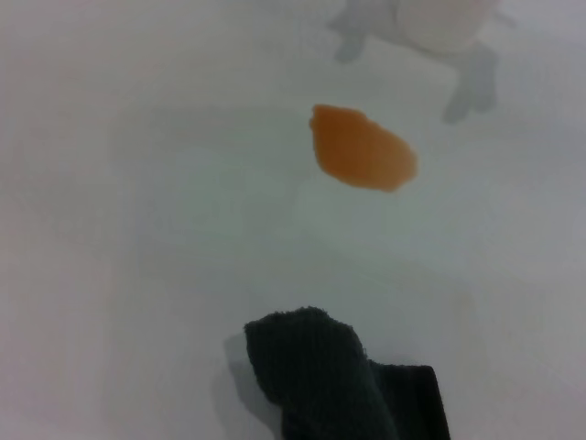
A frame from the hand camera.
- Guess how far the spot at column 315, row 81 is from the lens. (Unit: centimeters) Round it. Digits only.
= 31
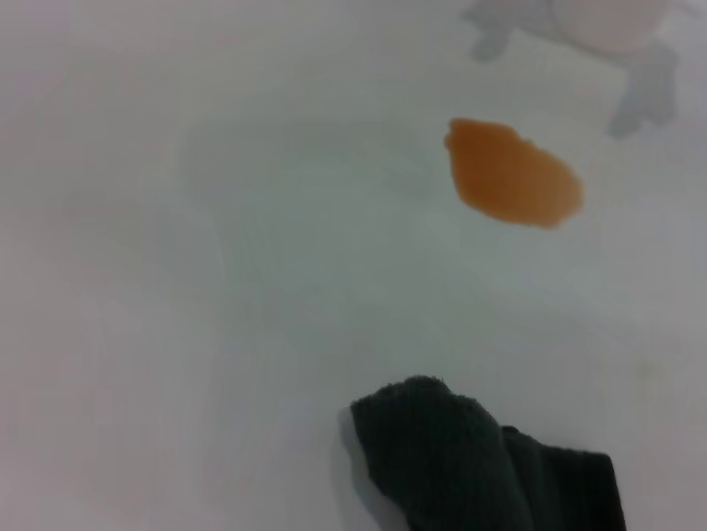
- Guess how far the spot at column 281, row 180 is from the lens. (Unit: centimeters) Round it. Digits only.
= 27
